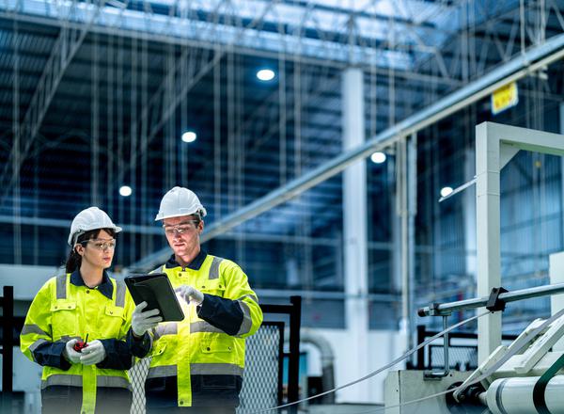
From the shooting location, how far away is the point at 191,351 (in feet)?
16.8

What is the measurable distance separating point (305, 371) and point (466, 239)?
6.76 meters

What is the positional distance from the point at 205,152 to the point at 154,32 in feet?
24.6

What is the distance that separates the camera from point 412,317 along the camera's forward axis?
1609 centimetres

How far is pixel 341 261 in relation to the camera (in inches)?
1366

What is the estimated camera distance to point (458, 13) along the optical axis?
971 inches

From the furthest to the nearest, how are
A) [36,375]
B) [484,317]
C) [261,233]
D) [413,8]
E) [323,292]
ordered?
[261,233] > [323,292] > [413,8] > [36,375] > [484,317]

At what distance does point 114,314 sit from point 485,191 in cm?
258

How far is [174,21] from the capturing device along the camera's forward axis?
2338 cm

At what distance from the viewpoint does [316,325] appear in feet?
96.1

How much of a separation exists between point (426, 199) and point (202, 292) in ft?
92.9

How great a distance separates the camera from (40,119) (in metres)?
24.6

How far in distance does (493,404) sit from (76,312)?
7.97ft

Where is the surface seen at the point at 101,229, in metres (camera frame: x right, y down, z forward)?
(-1.07, 0.13, 5.54)

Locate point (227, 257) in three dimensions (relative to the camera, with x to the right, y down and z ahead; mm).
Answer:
(-1961, 1824, 34031)

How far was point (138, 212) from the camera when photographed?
30.3 meters

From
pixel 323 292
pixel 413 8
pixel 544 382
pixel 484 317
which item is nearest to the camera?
pixel 544 382

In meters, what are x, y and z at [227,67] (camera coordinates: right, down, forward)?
(-1.49, -3.85, 25.84)

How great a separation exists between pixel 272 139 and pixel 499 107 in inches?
641

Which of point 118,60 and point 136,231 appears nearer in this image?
point 118,60

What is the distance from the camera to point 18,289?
10461 mm

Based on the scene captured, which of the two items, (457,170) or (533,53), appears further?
(457,170)

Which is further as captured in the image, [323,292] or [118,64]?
[323,292]
